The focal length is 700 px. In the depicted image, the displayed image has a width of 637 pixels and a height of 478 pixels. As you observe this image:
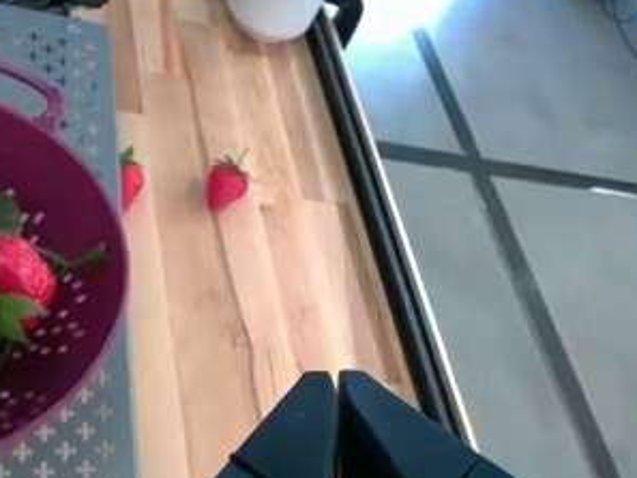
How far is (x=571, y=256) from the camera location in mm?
2268

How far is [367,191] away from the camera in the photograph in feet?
2.061

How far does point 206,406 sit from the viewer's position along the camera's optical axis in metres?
0.450

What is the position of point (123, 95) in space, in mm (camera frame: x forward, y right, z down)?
(587, -164, -120)

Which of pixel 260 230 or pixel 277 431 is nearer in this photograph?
pixel 277 431

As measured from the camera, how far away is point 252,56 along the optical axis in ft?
2.272

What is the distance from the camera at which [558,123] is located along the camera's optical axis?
272.9cm

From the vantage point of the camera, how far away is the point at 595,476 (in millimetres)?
1752

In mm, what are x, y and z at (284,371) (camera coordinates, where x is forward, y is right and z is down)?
(491, -25, 95)

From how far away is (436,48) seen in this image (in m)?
2.717

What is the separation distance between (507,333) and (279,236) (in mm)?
1495

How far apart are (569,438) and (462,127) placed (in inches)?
43.91

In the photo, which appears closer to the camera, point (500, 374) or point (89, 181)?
point (89, 181)

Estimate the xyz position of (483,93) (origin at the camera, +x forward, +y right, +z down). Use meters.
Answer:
(2.644, 0.602, -0.532)

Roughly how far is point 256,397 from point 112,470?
20.8 cm

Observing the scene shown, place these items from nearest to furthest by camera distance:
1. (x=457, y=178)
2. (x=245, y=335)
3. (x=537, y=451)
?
(x=245, y=335) → (x=537, y=451) → (x=457, y=178)

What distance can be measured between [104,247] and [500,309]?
1.834 metres

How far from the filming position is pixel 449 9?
2.939m

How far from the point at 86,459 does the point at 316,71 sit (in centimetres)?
53.1

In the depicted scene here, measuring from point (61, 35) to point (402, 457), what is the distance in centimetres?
38.5

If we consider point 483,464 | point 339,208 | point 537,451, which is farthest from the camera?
point 537,451

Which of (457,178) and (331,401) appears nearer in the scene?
(331,401)

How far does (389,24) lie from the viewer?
268.5 centimetres
